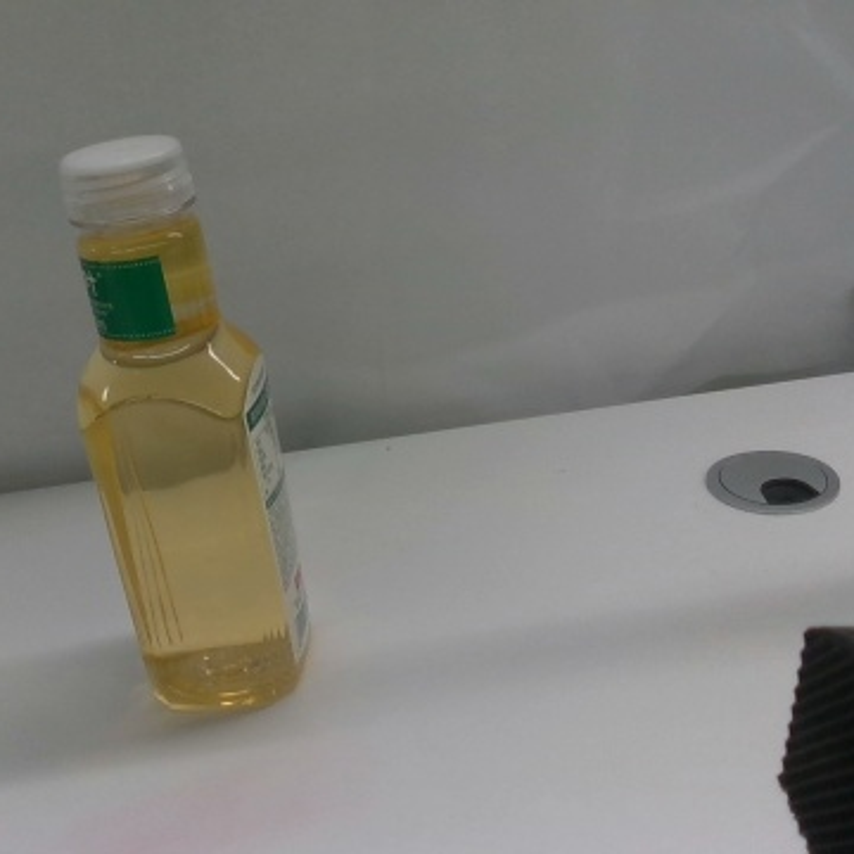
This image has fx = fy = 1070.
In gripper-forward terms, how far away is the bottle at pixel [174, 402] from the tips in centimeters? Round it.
For the fingertips to be even with the bottle at pixel [174, 402], the arm must advance 21 cm.
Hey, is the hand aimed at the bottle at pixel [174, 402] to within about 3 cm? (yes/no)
No.
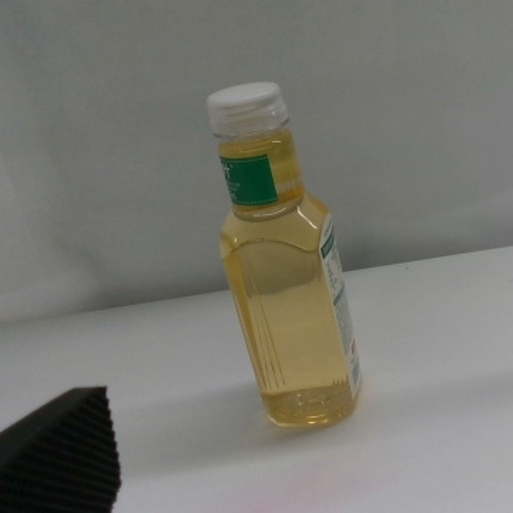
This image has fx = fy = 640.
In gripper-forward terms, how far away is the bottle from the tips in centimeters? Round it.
For the fingertips to be even with the bottle, the arm must advance 21 cm.
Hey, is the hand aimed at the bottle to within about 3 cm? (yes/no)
No.
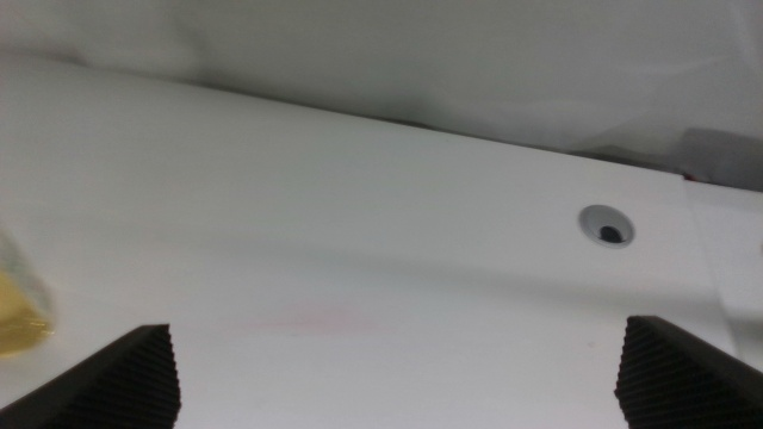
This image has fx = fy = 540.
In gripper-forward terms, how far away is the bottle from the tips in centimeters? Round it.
For the fingertips to be even with the bottle, the arm must advance 26 cm.
